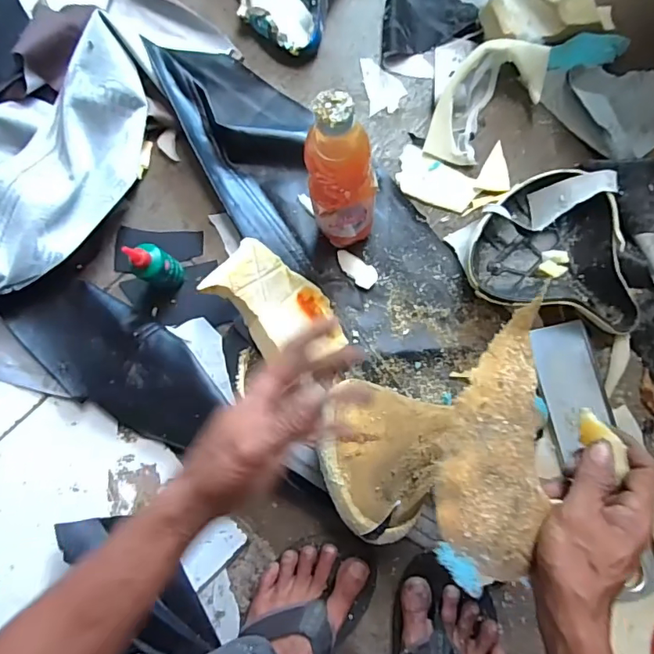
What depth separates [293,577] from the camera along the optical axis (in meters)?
0.553

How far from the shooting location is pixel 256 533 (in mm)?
591

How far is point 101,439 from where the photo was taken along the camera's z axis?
23.56 inches

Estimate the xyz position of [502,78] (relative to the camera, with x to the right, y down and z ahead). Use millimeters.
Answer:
(230, -325, 645)

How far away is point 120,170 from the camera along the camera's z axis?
24.73 inches

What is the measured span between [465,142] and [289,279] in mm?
288

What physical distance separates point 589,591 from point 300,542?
32.0 cm

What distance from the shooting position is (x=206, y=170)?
0.622 metres

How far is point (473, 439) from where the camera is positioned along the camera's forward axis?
0.368 m

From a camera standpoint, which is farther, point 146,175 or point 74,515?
point 146,175

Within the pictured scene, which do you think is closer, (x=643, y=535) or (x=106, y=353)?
(x=643, y=535)

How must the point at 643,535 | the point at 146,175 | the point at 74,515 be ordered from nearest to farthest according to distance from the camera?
the point at 643,535 → the point at 74,515 → the point at 146,175

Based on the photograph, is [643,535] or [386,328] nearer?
[643,535]

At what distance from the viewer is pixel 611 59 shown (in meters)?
0.623

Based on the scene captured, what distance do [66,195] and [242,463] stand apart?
0.463m

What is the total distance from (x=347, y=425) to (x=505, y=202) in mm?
325

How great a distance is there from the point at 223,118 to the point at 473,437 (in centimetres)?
52.3

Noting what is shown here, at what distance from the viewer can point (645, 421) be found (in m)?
0.581

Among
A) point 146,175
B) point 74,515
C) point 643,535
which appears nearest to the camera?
point 643,535

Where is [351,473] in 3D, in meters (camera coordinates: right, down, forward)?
(0.025, 0.150, 0.503)

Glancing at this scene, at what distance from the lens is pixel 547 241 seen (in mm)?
600

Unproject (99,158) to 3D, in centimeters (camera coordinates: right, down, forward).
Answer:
(-29.4, -21.8, 63.8)

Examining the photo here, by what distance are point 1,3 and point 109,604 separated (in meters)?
0.742
